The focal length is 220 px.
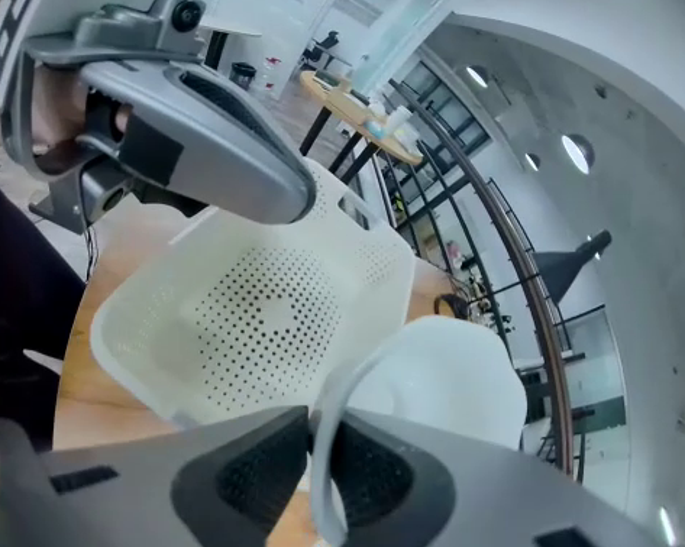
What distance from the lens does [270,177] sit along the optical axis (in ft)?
0.24

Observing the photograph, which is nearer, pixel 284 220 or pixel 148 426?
pixel 284 220

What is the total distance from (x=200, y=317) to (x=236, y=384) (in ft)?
0.34

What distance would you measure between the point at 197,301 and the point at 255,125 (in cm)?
25.7

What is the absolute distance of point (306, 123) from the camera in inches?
92.60

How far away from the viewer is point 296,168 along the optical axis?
0.09m

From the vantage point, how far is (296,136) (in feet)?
6.87

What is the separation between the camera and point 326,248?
0.41m

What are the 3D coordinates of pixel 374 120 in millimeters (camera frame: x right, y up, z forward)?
(192, 863, 1120)

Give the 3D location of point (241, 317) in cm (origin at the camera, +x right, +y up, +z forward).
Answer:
(-14.5, -6.2, 28.6)

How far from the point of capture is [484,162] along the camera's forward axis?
5595mm

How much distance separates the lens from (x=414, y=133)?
143.1 cm

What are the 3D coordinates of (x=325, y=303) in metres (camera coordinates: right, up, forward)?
(-0.030, -0.052, 0.378)

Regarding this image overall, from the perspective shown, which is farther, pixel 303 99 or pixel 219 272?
pixel 303 99

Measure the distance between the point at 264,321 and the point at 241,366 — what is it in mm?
74

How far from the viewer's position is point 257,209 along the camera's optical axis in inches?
3.12

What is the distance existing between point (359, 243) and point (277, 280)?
0.16 m

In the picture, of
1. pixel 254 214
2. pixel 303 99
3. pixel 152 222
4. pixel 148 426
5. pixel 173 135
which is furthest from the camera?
pixel 303 99

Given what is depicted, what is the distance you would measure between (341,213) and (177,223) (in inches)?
10.95

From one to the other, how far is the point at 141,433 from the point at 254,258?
0.30m

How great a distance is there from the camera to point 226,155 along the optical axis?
0.201ft

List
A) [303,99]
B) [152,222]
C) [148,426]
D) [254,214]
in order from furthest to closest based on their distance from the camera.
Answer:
[303,99] > [152,222] > [148,426] > [254,214]
